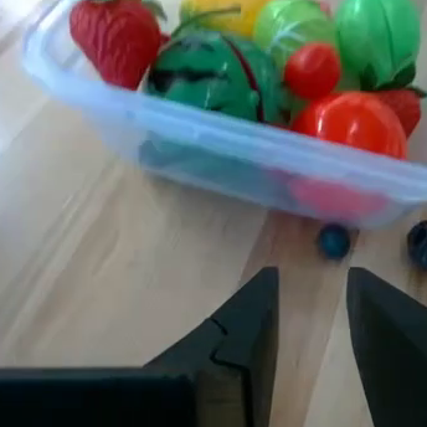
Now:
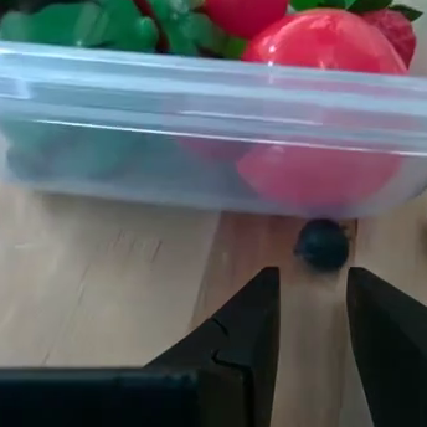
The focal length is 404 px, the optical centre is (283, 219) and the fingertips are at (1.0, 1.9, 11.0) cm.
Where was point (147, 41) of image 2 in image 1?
[248, 103]
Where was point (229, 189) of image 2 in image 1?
[279, 196]
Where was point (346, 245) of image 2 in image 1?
[349, 244]
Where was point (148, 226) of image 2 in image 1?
[220, 209]
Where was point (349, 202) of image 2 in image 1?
[354, 218]
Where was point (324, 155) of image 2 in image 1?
[341, 189]
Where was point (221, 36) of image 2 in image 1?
[291, 97]
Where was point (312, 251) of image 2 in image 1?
[325, 246]
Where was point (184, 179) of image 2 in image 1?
[253, 185]
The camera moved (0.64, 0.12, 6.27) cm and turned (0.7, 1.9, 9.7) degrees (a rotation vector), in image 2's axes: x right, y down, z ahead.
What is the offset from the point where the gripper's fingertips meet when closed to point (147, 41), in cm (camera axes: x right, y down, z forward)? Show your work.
Same point in image 1: (248, 103)
Lens distortion: small
Corrected for the turn = (248, 103) rotated by (-0.7, -1.9, -9.7) degrees = (216, 117)
Disparity in y = 117 − 41 = 76 px
Pixels from centre = 117 − 219 = -102 px
Depth = (focal length × move down − pixels from centre × move ahead) / disparity = (404 × 0.12 − (-102) × 6.27) / 76 = (48.48 − (-639.54)) / 76 = 688.02 / 76 = 9.1 cm
Right of the camera = (x − centre x) × depth / focal length = (147 − 283) × 9.1 / 404 = -3.1 cm
Down from the camera = (y − centre y) × depth / focal length = (41 − 219) × 9.1 / 404 = -4.0 cm
Offset = (right, down, depth) − fingertips = (-3.1, -4.0, 9.1) − (1.0, 1.9, 11.0) = (-4.1, -5.9, -1.9) cm
Would the fingertips close on that exact spot? no
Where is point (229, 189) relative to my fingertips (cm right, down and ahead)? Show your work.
Same point in image 1: (279, 196)
Lens distortion: small
Corrected for the turn = (279, 196) rotated by (-0.7, -1.9, -9.7) degrees = (262, 203)
Disparity in x = 262 − 229 = 33 px
Pixels from centre = 262 − 283 = -21 px
Depth = (focal length × move right − pixels from centre × move ahead) / disparity = (404 × 0.64 − (-21) × 6.27) / 33 = (258.56 − (-131.67)) / 33 = 390.23 / 33 = 11.8 cm
Right of the camera = (x − centre x) × depth / focal length = (229 − 283) × 11.8 / 404 = -1.6 cm
Down from the camera = (y − centre y) × depth / focal length = (189 − 219) × 11.8 / 404 = -0.9 cm
Offset = (right, down, depth) − fingertips = (-1.6, -0.9, 11.8) − (1.0, 1.9, 11.0) = (-2.6, -2.8, 0.8) cm
Would the fingertips close on that exact spot? no
